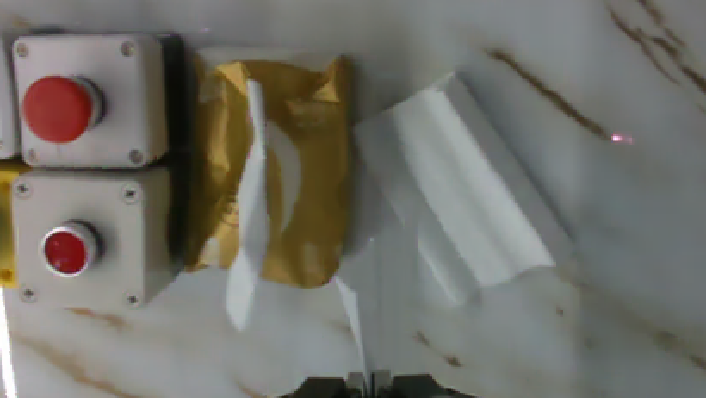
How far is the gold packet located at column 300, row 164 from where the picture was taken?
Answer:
Around 16.9 inches
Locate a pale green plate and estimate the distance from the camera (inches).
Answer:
Pale green plate not visible
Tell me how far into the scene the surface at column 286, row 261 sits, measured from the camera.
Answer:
Around 17.4 inches
